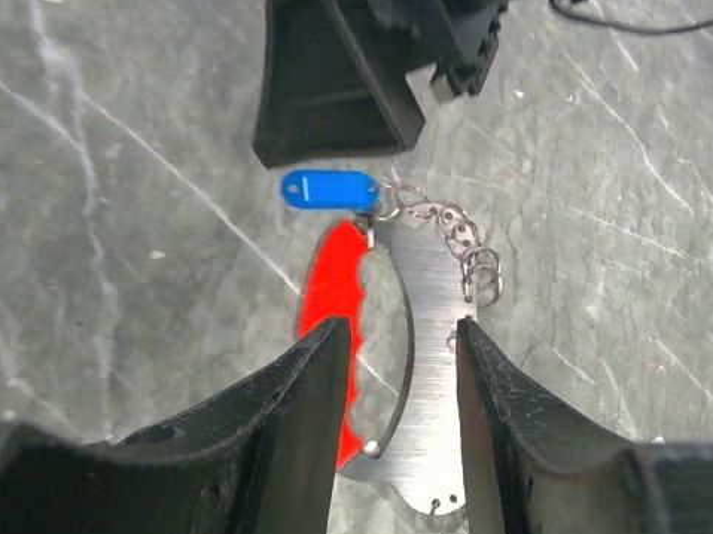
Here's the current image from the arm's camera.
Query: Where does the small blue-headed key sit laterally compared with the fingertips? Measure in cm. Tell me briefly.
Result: 4.2 cm to the left or so.
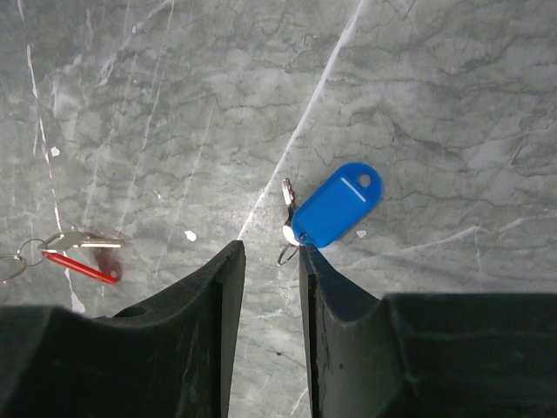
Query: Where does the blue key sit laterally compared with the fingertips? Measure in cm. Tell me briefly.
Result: 3.2 cm to the right or so.
